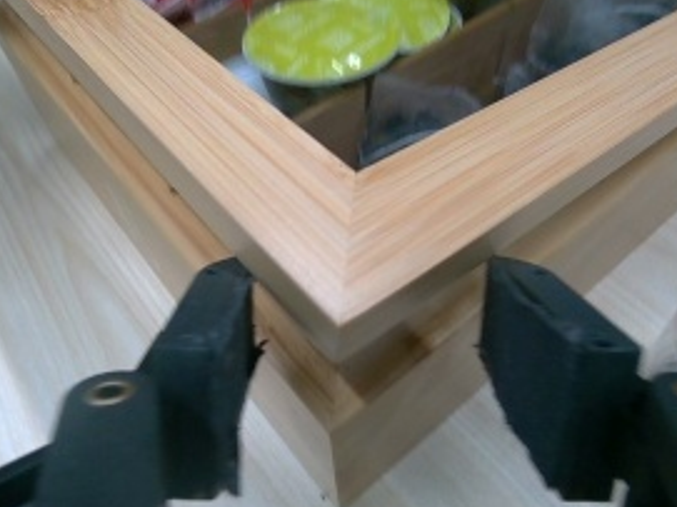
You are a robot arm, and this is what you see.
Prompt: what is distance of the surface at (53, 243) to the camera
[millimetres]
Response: 235

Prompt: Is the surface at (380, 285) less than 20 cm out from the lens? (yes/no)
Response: Yes.

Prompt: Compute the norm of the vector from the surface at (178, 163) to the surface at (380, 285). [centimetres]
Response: 4.9

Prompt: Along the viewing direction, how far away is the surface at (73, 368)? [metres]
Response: 0.198

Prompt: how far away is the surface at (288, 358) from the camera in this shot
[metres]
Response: 0.102

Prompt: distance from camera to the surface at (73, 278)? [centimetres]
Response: 22.3

